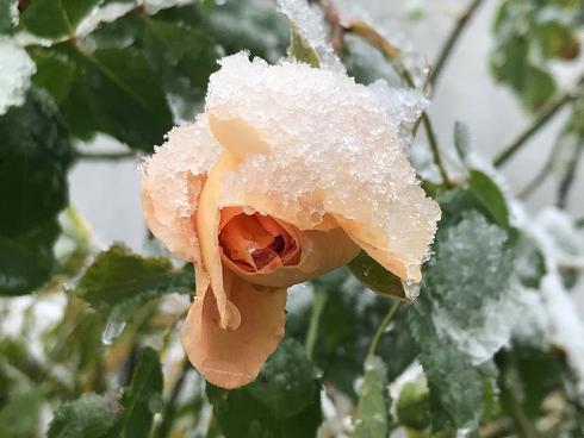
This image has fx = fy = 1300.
Q1. The snow-covered leaf located at <465, 312> is how far from the camera?
A1. Roughly 32.9 centimetres

Q2. The peach rose flower located at <280, 201> is how far from the camera?
A2. Roughly 23.8 centimetres

Q3. The surface at <274, 176> is how far from the camera?
A3. Roughly 23.7 centimetres

Q4. The surface at <260, 20> is how far from the camera?
A4. Roughly 42.5 centimetres

Q5. The surface at <50, 24> is how far from the camera?
A5. Roughly 32.5 centimetres

